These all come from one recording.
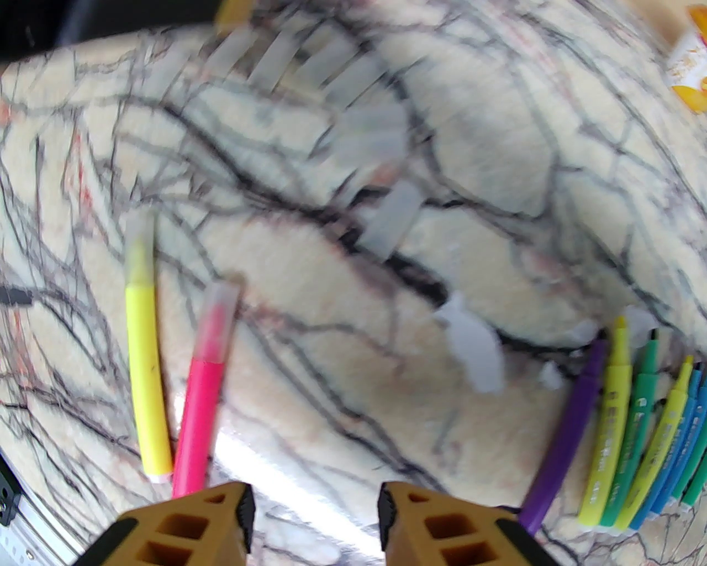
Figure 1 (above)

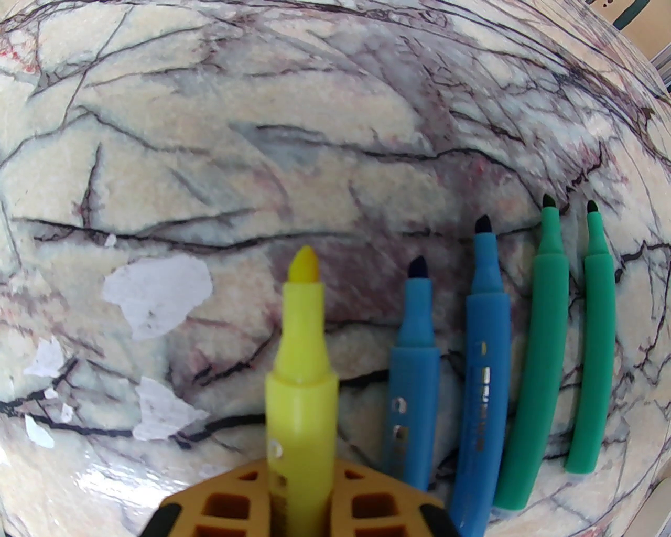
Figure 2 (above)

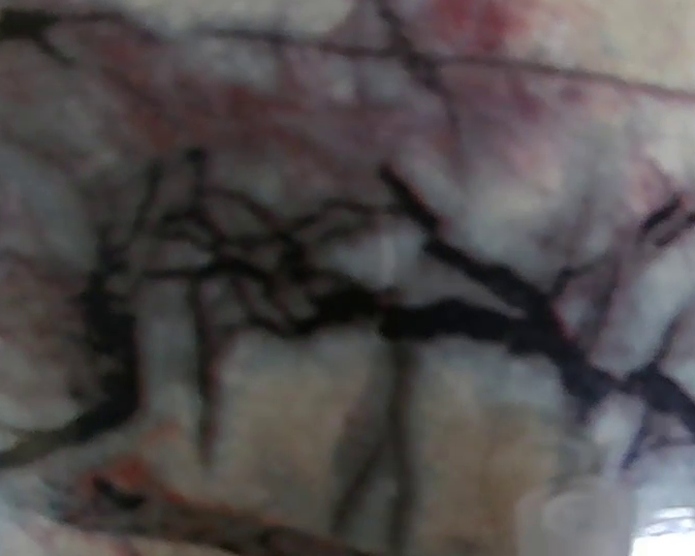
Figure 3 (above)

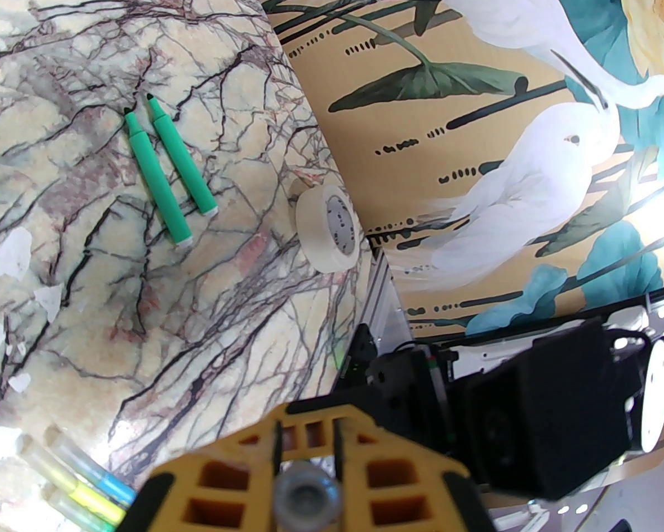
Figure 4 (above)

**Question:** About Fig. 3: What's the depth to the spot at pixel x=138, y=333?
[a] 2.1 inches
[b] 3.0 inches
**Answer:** b

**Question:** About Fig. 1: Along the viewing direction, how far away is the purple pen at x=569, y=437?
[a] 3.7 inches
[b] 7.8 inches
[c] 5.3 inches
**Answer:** c

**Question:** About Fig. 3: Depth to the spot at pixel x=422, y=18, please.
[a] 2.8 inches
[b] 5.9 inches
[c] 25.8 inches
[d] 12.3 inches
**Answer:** a

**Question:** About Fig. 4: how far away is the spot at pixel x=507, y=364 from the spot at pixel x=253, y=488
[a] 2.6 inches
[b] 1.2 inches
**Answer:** a

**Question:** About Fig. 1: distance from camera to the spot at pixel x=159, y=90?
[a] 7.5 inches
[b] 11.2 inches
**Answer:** a

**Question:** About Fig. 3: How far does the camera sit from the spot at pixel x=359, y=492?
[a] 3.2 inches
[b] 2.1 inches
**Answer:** a

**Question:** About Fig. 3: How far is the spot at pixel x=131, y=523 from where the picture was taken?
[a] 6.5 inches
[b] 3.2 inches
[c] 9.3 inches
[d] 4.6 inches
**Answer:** b

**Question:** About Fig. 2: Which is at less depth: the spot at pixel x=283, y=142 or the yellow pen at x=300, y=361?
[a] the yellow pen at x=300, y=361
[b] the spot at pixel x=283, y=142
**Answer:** a

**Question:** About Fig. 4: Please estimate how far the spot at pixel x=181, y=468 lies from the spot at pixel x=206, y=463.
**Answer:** 0.2 inches

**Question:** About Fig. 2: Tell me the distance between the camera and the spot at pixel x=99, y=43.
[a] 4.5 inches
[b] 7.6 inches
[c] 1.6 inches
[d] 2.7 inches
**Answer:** a

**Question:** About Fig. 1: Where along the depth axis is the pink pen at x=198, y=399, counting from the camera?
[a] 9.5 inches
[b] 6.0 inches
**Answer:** b

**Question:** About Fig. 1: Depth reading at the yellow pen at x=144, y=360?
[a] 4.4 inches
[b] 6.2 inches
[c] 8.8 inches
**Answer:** b

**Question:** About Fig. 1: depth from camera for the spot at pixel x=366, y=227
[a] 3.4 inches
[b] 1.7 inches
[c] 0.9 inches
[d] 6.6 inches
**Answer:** d

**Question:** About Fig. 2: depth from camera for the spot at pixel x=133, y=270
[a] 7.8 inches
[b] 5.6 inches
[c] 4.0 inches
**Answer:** c

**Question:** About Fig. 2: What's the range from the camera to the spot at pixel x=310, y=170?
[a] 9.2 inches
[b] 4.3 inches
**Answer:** b

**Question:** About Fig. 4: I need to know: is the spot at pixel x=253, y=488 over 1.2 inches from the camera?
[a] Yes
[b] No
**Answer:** a

